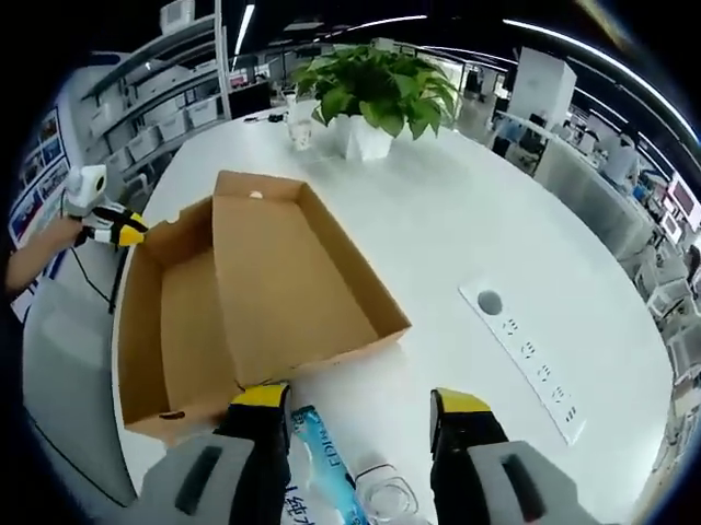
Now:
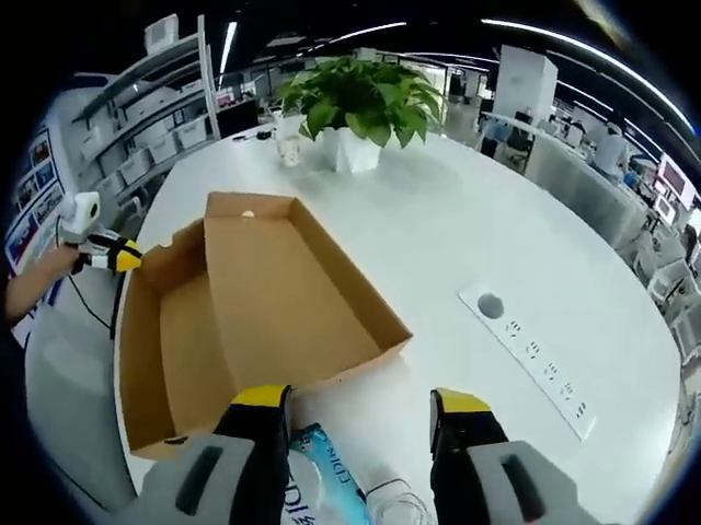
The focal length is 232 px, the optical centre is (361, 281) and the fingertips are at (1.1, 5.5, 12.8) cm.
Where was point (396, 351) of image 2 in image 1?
[394, 339]
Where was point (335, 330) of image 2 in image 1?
[336, 315]
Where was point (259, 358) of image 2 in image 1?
[260, 336]
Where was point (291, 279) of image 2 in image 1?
[296, 261]
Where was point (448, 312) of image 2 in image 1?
[448, 305]
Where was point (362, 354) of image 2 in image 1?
[361, 340]
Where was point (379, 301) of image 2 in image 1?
[382, 290]
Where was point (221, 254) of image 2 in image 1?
[228, 233]
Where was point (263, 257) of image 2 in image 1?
[269, 237]
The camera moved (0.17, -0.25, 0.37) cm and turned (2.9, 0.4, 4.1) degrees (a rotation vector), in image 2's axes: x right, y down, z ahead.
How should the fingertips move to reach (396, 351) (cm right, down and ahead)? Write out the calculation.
Match in image 1: (394, 339)
Lens distortion: small
Corrected for the turn = (394, 339) rotated by (-2.9, -0.4, -4.1) degrees = (397, 349)
Disparity in y = 349 − 351 = -2 px, too small to triangulate
Estimated depth ≈ 22.2 cm
Right of the camera ≈ 3.5 cm
Down from the camera ≈ 6.9 cm
From the fingertips = (right, down, depth) − fingertips = (3.5, 6.9, 22.2) − (1.1, 5.5, 12.8) = (2.4, 1.4, 9.4) cm
Between the fingers? no
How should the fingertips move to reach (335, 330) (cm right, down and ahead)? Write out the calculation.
Match in image 1: (336, 315)
Lens distortion: small
Corrected for the turn = (336, 315) rotated by (-2.9, -0.4, -4.1) degrees = (337, 329)
Disparity in x = 337 − 335 = 2 px, too small to triangulate
Estimated depth ≈ 24.0 cm
Right of the camera = (x − centre x) × depth / focal length = (335 − 361) × 24.0 / 232 = -2.7 cm
Down from the camera = (y − centre y) × depth / focal length = (330 − 281) × 24.0 / 232 = 5.1 cm
From the fingertips = (right, down, depth) − fingertips = (-2.7, 5.1, 24.0) − (1.1, 5.5, 12.8) = (-3.8, -0.4, 11.2) cm
Between the fingers? no
